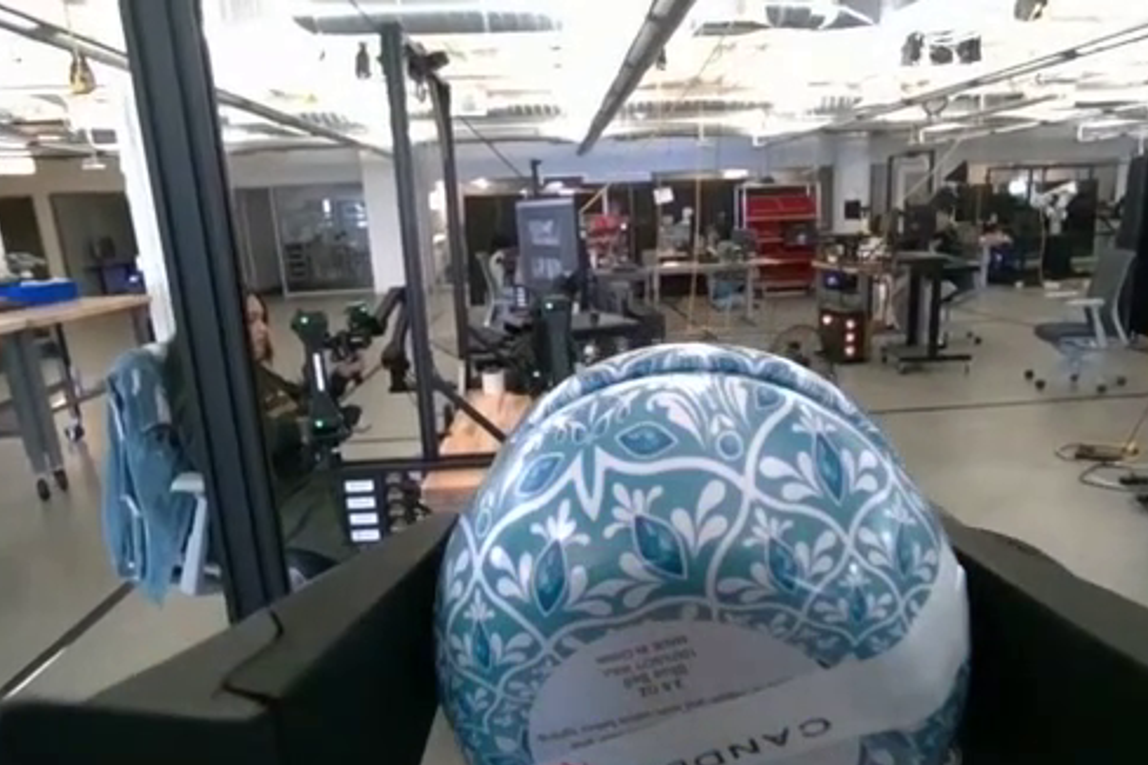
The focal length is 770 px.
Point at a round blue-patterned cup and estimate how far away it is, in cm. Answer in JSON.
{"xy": [704, 608], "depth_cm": 7.7}
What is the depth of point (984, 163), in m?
5.943
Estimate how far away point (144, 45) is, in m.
0.437
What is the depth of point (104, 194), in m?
5.232
